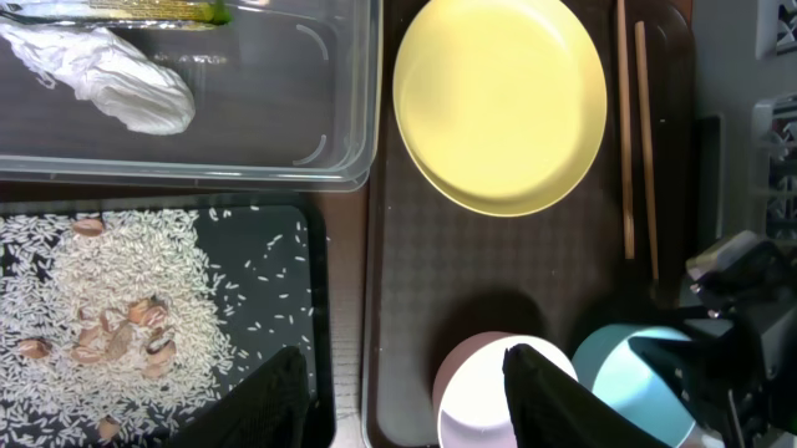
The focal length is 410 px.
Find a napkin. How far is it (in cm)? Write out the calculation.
Position in the image: (110, 81)
Edges: (80, 100), (114, 35)
Apparent size = √((114 − 80)² + (100 − 35)²) = 73 px
Actual size ≈ 4.5 cm
Distance from the camera = focal length × actual size ÷ apparent size = 410 × 4.5 ÷ 73 = 25.3 cm
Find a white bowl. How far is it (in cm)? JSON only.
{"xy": [480, 397], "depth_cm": 34.0}
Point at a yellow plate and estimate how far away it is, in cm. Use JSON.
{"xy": [502, 102], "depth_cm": 33.5}
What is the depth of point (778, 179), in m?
0.324
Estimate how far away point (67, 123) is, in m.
0.254
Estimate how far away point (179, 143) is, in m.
0.270
